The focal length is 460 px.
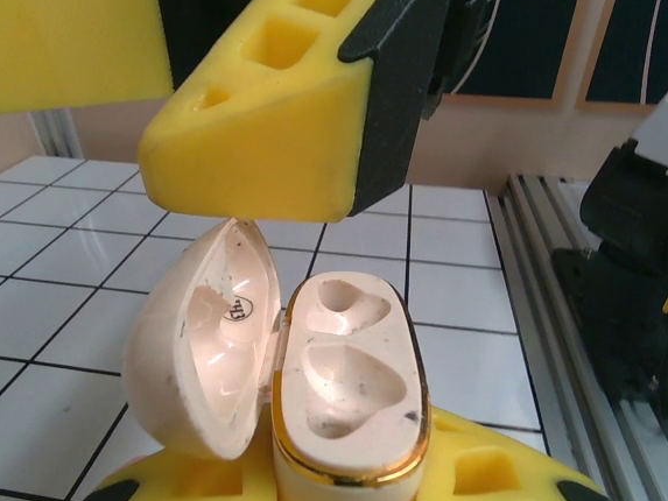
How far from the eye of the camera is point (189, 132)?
0.234 feet

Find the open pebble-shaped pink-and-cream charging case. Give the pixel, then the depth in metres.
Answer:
[345,389], 0.070 metres

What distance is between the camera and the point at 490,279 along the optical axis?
18.53 inches

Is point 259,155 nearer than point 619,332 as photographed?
Yes

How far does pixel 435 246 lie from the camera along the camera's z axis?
1.708 ft

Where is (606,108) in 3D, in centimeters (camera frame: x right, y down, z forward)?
(36.9, -19.1, 62.5)

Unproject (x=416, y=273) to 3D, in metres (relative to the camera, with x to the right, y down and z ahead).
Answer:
(0.085, 0.024, 0.477)

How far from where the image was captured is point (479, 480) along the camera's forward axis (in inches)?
2.70

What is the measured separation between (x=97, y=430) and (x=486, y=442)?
1.064 feet

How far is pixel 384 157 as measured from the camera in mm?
97

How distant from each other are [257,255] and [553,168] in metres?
0.688

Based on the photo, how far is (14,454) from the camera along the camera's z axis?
0.980 feet

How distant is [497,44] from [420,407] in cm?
64.8

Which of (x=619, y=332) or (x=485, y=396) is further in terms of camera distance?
(x=619, y=332)

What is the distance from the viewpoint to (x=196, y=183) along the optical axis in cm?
7.7

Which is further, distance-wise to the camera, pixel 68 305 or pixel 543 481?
pixel 68 305

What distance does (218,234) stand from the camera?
0.243 ft
